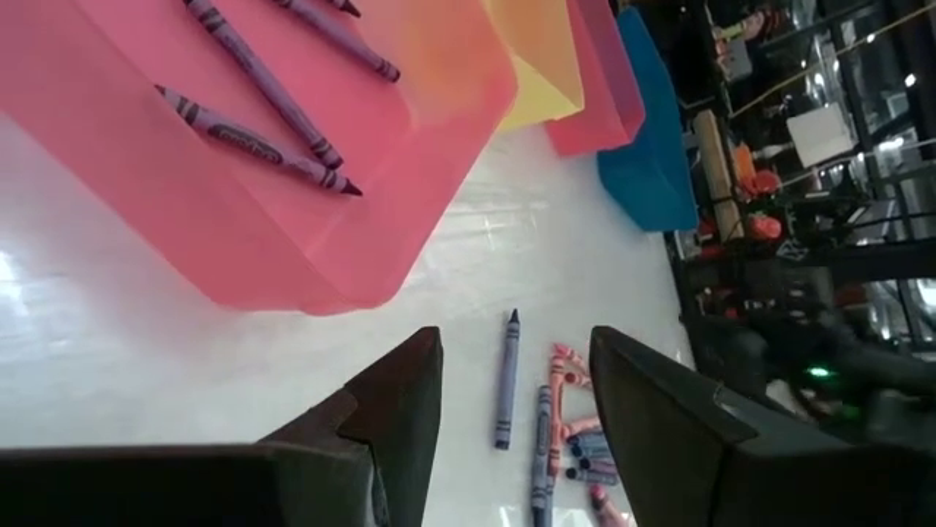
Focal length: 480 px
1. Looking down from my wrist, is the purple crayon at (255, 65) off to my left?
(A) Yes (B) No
A
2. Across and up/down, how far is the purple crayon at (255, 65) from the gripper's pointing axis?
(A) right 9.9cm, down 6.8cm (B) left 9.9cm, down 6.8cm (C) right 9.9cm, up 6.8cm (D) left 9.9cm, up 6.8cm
D
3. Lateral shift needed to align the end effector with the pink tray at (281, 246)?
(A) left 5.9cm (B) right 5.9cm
A
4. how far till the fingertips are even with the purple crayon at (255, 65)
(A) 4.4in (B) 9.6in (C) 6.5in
A
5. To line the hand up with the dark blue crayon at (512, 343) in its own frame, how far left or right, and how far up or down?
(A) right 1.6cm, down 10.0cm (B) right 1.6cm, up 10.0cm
A
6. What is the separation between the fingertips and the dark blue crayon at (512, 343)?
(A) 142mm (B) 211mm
B
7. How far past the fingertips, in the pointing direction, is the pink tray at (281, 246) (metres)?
0.019m
